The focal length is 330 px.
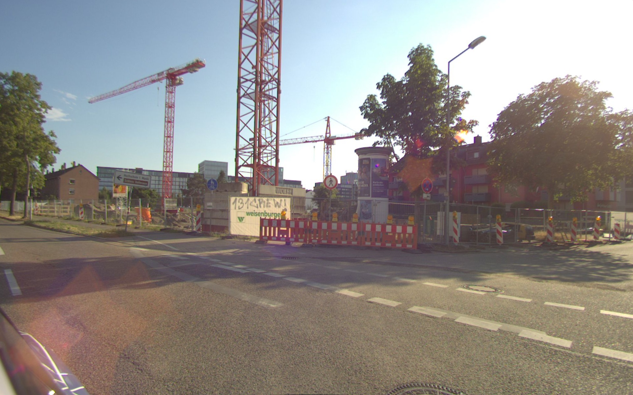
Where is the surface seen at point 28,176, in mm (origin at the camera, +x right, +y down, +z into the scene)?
(-28808, -1929, 33449)

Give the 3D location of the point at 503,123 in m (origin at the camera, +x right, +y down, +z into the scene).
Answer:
(13.05, -4.84, 22.39)

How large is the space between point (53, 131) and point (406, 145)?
3648 cm

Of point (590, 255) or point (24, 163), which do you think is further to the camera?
point (24, 163)

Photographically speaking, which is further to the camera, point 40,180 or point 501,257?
point 40,180

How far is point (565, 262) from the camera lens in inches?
425

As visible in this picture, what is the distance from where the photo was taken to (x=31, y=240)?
43.7 ft

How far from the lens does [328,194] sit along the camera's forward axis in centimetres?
5816

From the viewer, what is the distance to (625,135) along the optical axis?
20311 mm

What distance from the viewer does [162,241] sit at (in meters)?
14.1

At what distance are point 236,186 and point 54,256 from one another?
32.1ft

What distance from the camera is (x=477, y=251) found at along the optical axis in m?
13.9

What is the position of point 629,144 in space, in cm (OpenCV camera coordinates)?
(1736, -275, 1794)

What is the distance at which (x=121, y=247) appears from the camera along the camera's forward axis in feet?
39.4

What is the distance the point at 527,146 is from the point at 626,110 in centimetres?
529

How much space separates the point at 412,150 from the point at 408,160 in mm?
939

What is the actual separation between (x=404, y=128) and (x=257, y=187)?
27.9 ft

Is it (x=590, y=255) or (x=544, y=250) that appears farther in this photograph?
(x=544, y=250)

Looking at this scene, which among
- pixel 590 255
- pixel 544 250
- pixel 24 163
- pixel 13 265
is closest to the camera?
pixel 13 265

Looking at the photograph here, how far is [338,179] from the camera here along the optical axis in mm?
13521

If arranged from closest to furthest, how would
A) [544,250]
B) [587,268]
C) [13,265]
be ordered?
[13,265] → [587,268] → [544,250]

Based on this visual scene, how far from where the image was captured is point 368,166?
554 inches

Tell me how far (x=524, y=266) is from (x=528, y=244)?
10.3 meters
